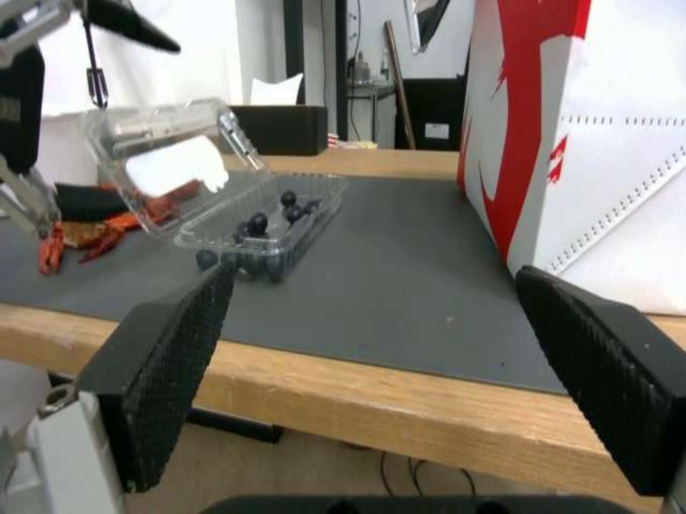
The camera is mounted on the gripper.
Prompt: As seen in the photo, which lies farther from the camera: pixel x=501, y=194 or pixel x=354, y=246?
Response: Pixel x=354, y=246

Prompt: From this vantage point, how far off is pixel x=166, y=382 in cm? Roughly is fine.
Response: 8 centimetres

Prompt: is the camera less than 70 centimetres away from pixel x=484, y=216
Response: Yes

